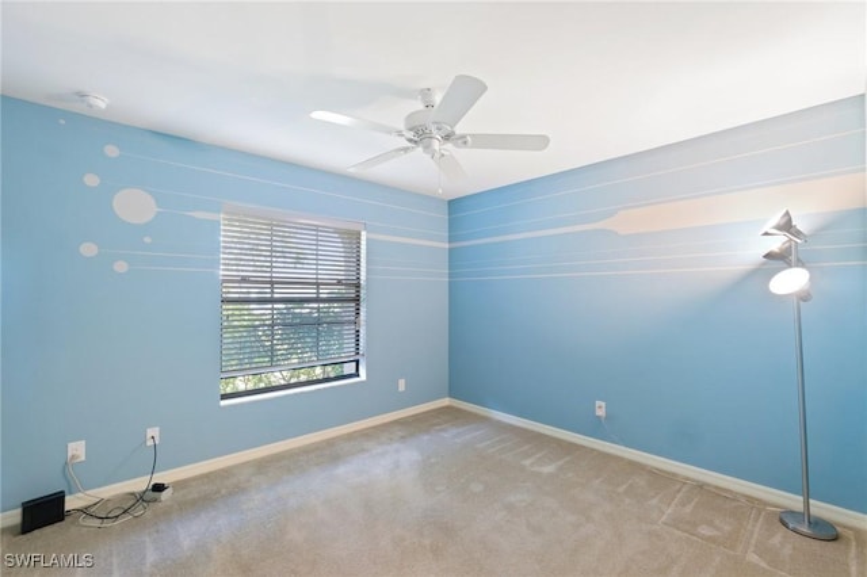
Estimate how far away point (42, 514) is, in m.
2.123
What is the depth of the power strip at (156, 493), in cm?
245.9
